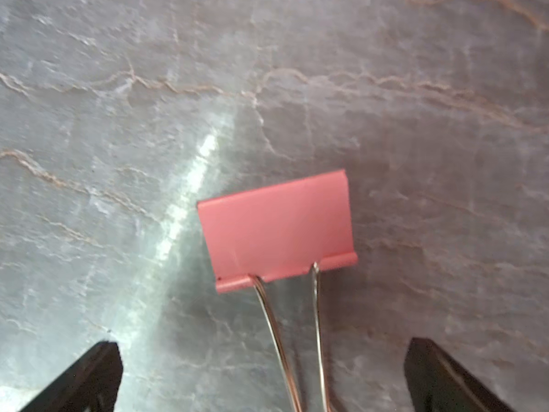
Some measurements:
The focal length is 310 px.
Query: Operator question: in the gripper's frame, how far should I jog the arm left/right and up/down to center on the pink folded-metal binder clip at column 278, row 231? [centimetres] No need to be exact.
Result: right: 1; up: 3
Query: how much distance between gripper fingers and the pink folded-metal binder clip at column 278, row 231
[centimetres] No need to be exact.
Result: 4
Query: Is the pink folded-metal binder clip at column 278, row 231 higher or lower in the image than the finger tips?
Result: higher
